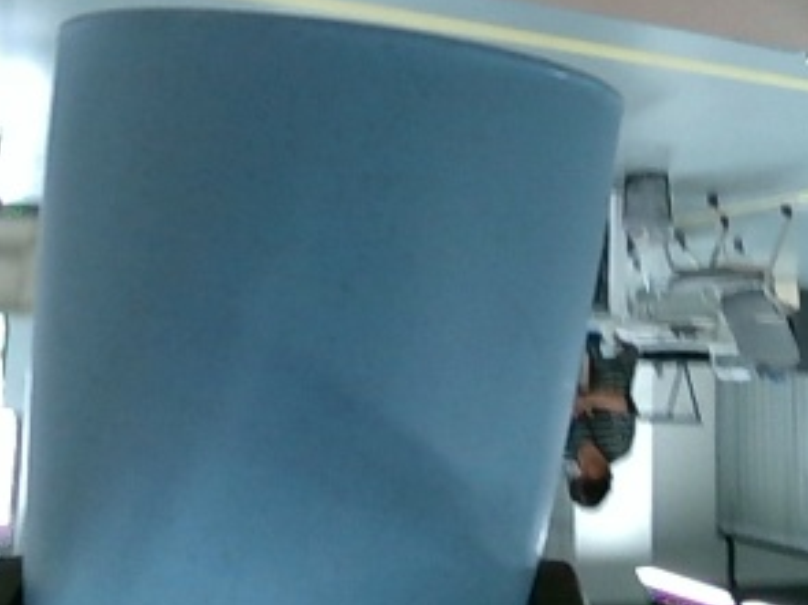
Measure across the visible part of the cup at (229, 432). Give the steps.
Physical span ≈ 7.1 cm
Endpoints: (32, 416), (559, 460)
Apparent span = √((559 - 32)² + (460 - 416)²) = 529 px
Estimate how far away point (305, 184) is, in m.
0.120
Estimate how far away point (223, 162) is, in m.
0.121
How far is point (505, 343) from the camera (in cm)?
13.1
